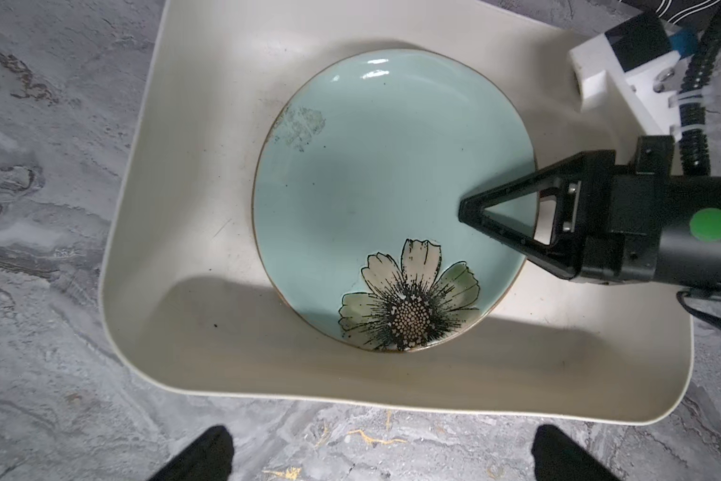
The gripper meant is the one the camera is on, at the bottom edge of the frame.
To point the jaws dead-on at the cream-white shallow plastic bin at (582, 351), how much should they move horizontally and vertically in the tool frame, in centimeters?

right 17; down 9

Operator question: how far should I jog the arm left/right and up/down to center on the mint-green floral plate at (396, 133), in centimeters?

right 1; up 7

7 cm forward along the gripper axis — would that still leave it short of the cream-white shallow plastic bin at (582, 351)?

Yep

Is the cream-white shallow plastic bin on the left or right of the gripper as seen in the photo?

right

